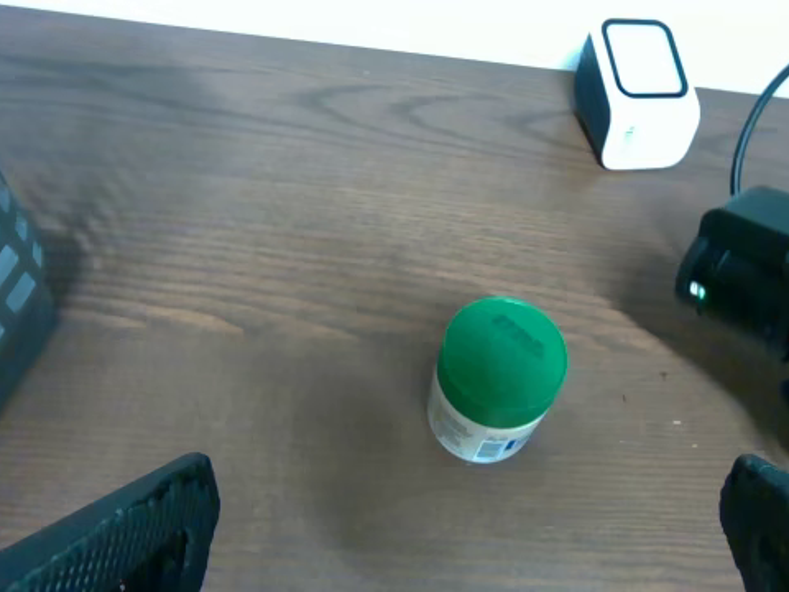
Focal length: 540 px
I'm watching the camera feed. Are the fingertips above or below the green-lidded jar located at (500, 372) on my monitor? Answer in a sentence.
The fingertips appear below the green-lidded jar located at (500, 372) in the frame.
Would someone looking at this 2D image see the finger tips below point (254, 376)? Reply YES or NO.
YES.
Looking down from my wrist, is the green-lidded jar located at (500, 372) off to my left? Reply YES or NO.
NO
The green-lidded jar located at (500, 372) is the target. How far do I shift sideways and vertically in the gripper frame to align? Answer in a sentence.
In the gripper's own frame, pointing the fingers straight at the green-lidded jar located at (500, 372) calls for a shift of 1.7 centimeters right and 7.8 centimeters down.
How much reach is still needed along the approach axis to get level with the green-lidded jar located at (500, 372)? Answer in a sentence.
Counting only the direction the gripper points, the green-lidded jar located at (500, 372) is ahead of the jaw tips by 15.1 centimeters.
